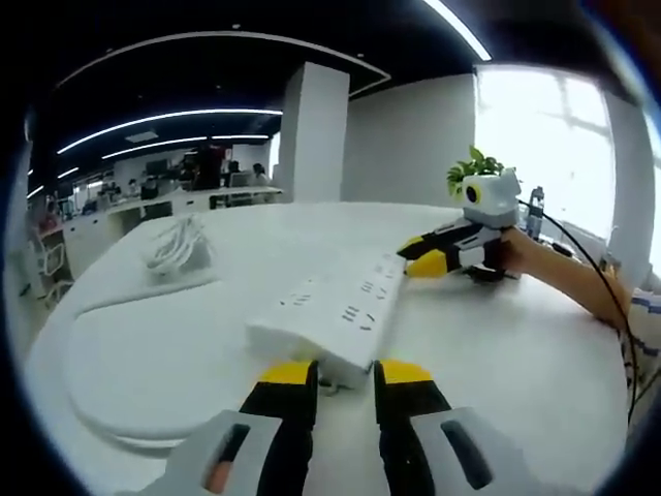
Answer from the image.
Question: Find the depth of the point at (482,100). In feet, please.
Answer: 5.2

Question: Find the depth of the point at (363,172). In feet, please.
Answer: 11.1

Question: Find the depth of the point at (314,80). In feet, please.
Answer: 6.8

Question: Find the depth of the point at (422,147). In feet, please.
Answer: 7.9

Question: Find the depth of the point at (411,171). In feet, please.
Answer: 8.7

